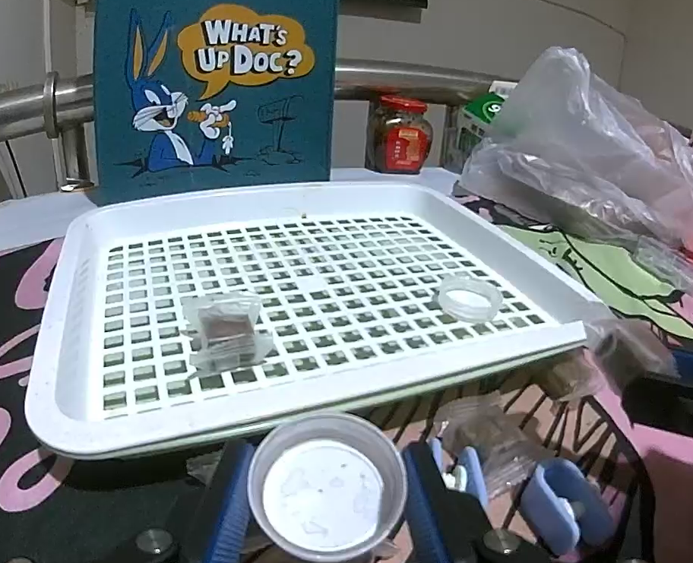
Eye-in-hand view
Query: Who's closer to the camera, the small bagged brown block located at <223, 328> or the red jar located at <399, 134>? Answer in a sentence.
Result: It looks like the small bagged brown block is nearer.
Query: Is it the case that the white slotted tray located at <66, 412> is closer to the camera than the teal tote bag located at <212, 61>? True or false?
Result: true
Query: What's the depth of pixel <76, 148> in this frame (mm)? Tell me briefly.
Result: Around 489 millimetres.
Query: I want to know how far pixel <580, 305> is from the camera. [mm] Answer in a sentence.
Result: It's roughly 275 millimetres from the lens.
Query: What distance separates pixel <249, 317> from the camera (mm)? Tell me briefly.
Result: Close to 230 millimetres.
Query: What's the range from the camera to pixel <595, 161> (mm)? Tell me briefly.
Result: Somewhere near 458 millimetres.
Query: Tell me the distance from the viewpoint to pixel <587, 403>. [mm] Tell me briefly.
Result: Around 235 millimetres.
